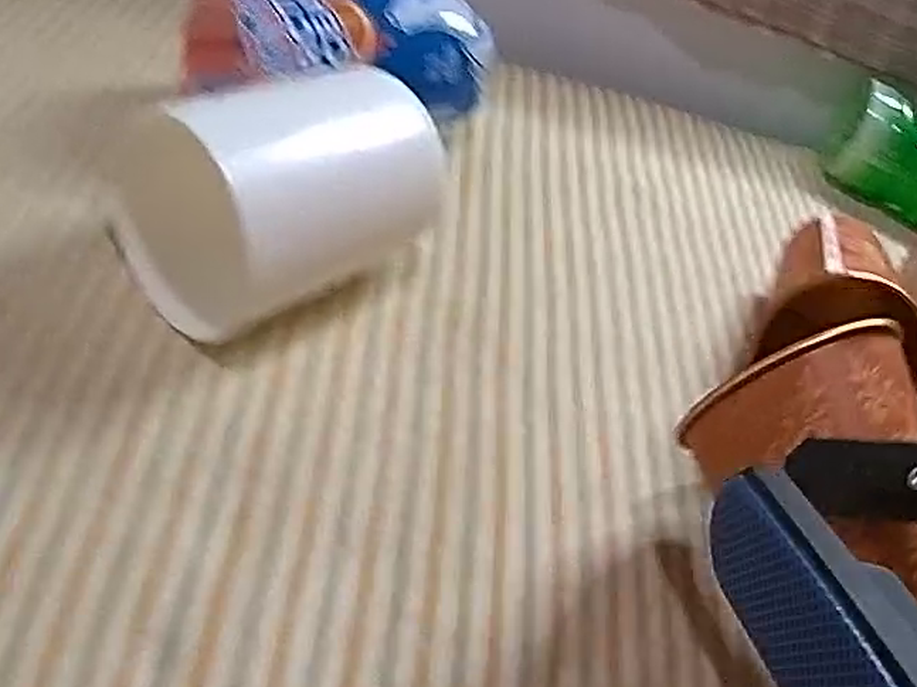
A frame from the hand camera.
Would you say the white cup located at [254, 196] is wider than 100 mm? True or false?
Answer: False.
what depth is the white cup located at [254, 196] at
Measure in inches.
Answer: Depth: 9.6 in.
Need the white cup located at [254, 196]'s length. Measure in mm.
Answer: It measures roughly 114 mm.
